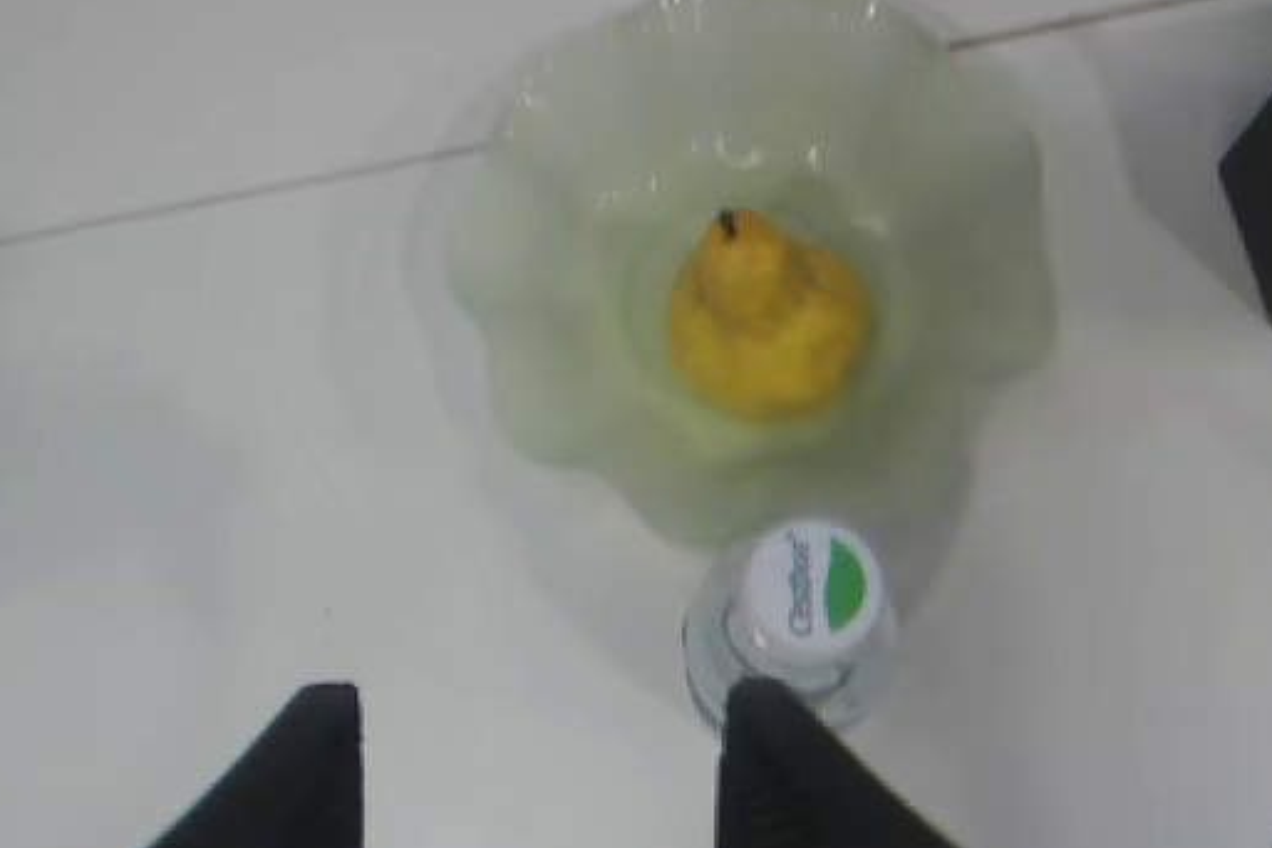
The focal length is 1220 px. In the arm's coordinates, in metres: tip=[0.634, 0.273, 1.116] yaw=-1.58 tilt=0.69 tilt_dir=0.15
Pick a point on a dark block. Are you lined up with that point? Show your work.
Dark block: pixel (1265, 164)
Going straight down, the gripper lands at: (644, 823)
Error right in the picture ≈ 0.232 m
Error up in the picture ≈ 0.231 m
Picture right, in the arm's axes = (cos(yaw), sin(yaw)) = (cos(-1.58), sin(-1.58)) = (-0.009, -1.000)
Picture up, in the arm's axes = (-sin(yaw), cos(yaw)) = (1.000, -0.009)
Move = error right × picture right + error up × picture up = 0.232 × (-0.009, -1.000) + 0.231 × (1.000, -0.009) = (0.229, -0.234) m
Target = tip + move = (0.634, 0.273) + (0.229, -0.234) = (0.863, 0.039) m
Length of the move = √(0.229² + (-0.234)²) = 0.327 m
Lined up (within 0.02 m)? 0.327 ≥ 0.02, so no
